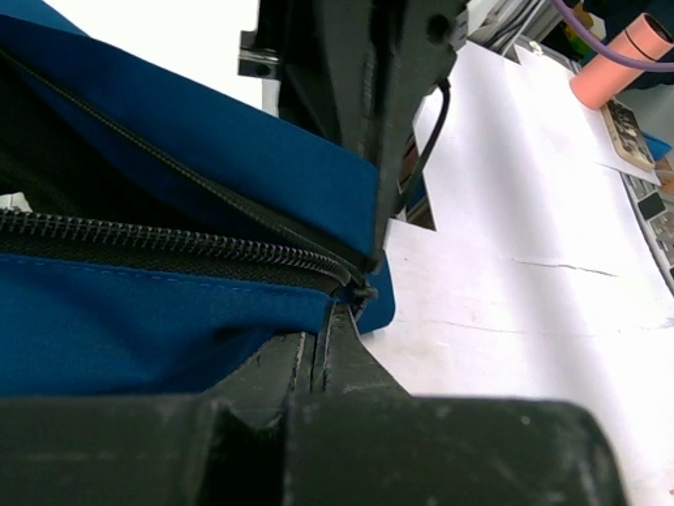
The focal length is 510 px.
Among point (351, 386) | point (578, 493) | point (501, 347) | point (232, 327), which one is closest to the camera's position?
point (578, 493)

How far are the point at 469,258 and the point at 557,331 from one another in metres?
0.11

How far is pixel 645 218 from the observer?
0.70 metres

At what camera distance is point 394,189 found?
0.17 meters

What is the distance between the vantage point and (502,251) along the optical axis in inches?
19.91

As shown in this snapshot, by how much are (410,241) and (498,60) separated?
1.419ft

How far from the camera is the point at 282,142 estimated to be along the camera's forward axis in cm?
14.4

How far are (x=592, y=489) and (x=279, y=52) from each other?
0.20 m

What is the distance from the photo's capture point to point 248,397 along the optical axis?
0.260 feet

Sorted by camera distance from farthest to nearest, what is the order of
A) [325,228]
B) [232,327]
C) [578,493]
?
1. [325,228]
2. [232,327]
3. [578,493]

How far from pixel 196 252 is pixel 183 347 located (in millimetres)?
26

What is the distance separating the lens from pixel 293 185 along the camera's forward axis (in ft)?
0.48

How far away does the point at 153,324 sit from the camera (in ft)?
0.41

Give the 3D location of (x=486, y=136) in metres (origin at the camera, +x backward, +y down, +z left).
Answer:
(-0.608, -0.139, -0.179)

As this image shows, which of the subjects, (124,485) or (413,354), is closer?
(124,485)

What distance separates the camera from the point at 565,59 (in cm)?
87.5

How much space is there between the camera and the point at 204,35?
456 mm

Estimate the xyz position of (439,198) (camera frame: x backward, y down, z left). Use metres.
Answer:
(-0.501, -0.053, -0.101)

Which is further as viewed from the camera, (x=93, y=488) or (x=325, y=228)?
(x=325, y=228)

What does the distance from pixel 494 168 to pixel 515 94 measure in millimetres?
189

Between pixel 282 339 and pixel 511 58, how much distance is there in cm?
77.6

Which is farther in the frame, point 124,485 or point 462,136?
point 462,136

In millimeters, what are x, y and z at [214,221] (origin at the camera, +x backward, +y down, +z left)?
(-153, -10, 36)
